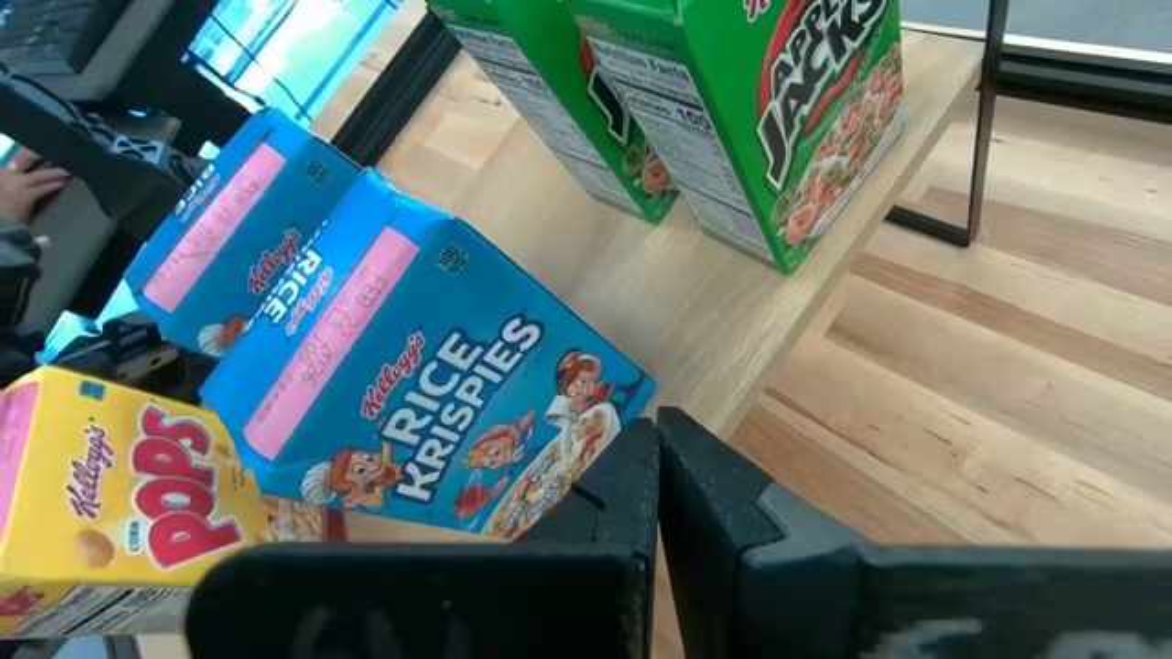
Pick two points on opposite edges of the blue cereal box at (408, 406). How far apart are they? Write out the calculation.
True size ≈ 7.1 cm
Edges: (328, 505), (521, 269)
Size in the image = √((521 - 328)² + (505 - 269)²) = 305 px
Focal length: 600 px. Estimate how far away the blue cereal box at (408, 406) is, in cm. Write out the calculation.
Depth = focal length × true size / size in the image = 600 × 7.1 / 305 = 14.0 cm
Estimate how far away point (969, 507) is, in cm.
28.6
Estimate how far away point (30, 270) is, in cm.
25.8
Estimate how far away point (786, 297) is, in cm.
21.6
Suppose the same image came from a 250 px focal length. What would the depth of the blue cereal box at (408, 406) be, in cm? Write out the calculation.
Depth = focal length × true size / size in the image = 250 × 7.1 / 305 = 5.8 cm
